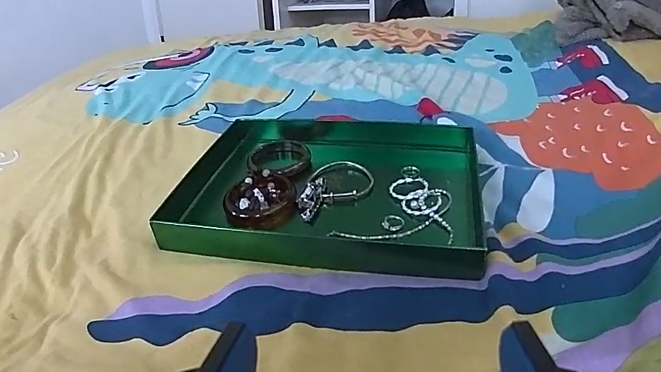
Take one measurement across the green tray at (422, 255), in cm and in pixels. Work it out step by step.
True size ≈ 31.0 cm
Edges: (179, 184), (480, 203)
Apparent size = sqrt((480 - 179)^2 + (203 - 184)^2) = 302 px
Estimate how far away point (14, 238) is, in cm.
39.8
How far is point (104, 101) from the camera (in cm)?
73.7
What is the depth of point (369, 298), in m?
0.338
